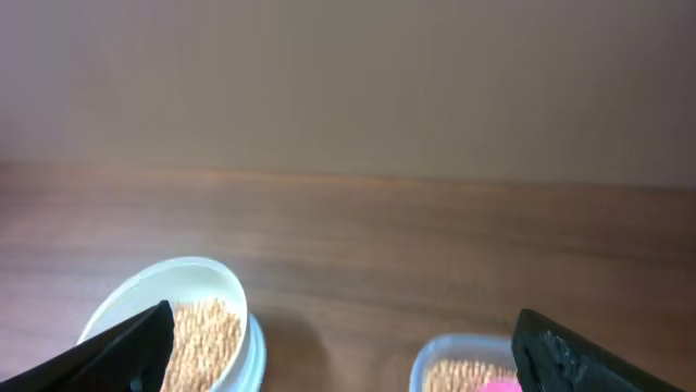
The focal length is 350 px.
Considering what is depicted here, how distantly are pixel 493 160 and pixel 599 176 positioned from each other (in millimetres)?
161

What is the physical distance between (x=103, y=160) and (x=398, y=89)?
1.998 ft

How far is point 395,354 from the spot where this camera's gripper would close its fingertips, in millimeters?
343

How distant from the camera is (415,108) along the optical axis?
494 millimetres

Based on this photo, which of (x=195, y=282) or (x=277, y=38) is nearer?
(x=195, y=282)

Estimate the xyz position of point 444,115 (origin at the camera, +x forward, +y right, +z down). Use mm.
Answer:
(495, 140, -112)

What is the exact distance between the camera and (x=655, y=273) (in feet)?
1.414

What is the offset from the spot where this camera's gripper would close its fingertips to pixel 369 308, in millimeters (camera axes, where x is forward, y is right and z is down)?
(347, 31, 107)

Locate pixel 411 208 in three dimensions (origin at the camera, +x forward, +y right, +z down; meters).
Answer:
(0.546, 0.104, 0.020)

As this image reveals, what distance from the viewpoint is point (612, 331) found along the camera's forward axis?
1.281 ft

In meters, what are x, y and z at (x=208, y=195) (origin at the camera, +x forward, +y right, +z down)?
(0.621, -0.240, 0.000)

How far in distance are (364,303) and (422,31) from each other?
33.8 centimetres

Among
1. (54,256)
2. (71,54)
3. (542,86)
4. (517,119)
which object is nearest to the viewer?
(542,86)

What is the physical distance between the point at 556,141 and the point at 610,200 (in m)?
0.127

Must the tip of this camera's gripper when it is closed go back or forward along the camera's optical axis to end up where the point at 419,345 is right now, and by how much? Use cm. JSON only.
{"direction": "forward", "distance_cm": 30.9}

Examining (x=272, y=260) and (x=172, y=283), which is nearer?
(x=172, y=283)

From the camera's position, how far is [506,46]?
0.410m

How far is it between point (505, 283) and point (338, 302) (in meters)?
0.212

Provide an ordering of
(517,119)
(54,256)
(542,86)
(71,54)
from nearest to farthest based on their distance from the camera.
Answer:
(542,86)
(517,119)
(71,54)
(54,256)

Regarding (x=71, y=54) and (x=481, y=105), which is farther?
(x=71, y=54)

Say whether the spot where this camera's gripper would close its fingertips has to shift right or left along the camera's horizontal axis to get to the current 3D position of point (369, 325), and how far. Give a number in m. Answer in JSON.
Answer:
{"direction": "right", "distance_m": 0.030}

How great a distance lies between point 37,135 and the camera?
0.683 meters

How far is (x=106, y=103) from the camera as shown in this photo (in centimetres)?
58.8

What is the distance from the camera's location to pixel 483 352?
33.1 cm

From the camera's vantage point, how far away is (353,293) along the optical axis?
458 mm

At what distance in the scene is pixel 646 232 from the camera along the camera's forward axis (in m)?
0.472

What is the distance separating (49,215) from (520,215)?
2.628ft
